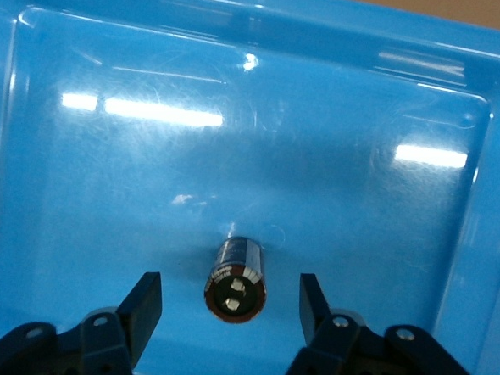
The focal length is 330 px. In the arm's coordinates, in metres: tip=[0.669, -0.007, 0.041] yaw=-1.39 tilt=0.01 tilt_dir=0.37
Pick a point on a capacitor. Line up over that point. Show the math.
Capacitor: at (235, 290)
Where the gripper would land: (229, 299)
Offset right in the picture ~ 0.003 m
Offset up in the picture ~ 0.007 m
Picture right, in the arm's axes = (cos(yaw), sin(yaw)) = (cos(-1.39), sin(-1.39)) = (0.180, -0.984)
Picture up, in the arm's axes = (-sin(yaw), cos(yaw)) = (0.984, 0.180)
Move = offset right * picture right + offset up * picture up = 0.003 * (0.180, -0.984) + 0.007 * (0.984, 0.180) = (0.007, -0.002) m
New position = tip + move = (0.669, -0.007) + (0.007, -0.002) = (0.676, -0.009) m
Length of the move = sqrt(0.007**2 + (-0.002)**2) = 0.007 m
Lined up before the move (within 0.02 m)? 0.007 < 0.02, so yes
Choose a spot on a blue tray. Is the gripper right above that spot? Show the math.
Blue tray: at (167, 111)
Where the gripper would land: (229, 299)
Offset right in the picture ~ -0.037 m
Offset up in the picture ~ 0.098 m
Picture right, in the arm's axes = (cos(yaw), sin(yaw)) = (cos(-1.39), sin(-1.39)) = (0.180, -0.984)
Picture up, in the arm's axes = (-sin(yaw), cos(yaw)) = (0.984, 0.180)
Move = offset right * picture right + offset up * picture up = -0.037 * (0.180, -0.984) + 0.098 * (0.984, 0.180) = (0.090, 0.054) m
New position = tip + move = (0.669, -0.007) + (0.090, 0.054) = (0.759, 0.047) m
Length of the move = sqrt(0.090**2 + 0.054**2) = 0.105 m
Lined up (within 0.02 m)? 0.105 >= 0.02, so no
